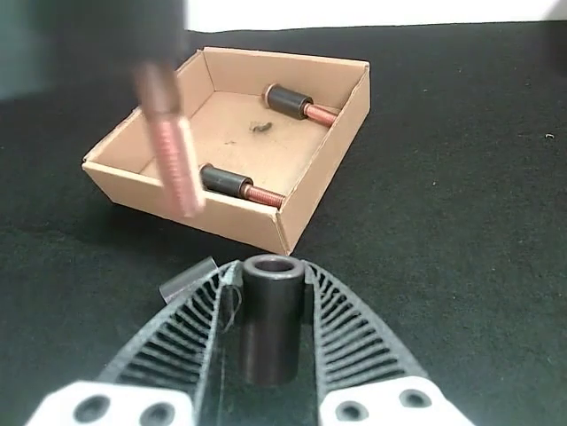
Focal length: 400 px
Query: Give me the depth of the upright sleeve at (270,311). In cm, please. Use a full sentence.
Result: Relative to the camera, the upright sleeve at (270,311) sits at a depth of 12 centimetres.
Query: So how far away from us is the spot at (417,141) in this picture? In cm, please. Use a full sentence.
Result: From the viewpoint of this photo, the spot at (417,141) is 30 centimetres away.
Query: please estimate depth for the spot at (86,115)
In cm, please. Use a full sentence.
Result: Looking through the camera, the spot at (86,115) is about 39 centimetres away.
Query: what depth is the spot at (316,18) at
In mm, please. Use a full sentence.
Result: The spot at (316,18) appears at a camera distance of 429 millimetres.
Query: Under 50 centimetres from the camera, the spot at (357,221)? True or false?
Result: True
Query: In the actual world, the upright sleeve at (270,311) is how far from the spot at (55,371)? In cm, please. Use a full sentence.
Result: From the upright sleeve at (270,311) to the spot at (55,371) it is 17 centimetres.
